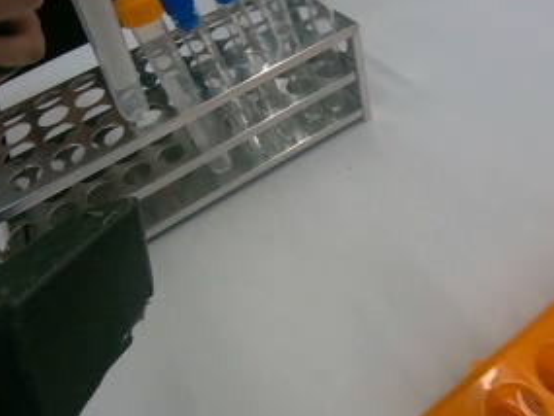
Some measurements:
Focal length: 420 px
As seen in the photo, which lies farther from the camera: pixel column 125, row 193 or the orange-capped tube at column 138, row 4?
pixel column 125, row 193
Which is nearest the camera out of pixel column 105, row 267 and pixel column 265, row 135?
pixel column 105, row 267
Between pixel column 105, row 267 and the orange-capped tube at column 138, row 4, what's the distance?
172 millimeters
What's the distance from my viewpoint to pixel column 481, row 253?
211 millimeters
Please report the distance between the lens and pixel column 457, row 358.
182 millimeters
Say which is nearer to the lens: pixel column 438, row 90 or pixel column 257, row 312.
pixel column 257, row 312
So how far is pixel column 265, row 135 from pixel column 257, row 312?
118 millimeters
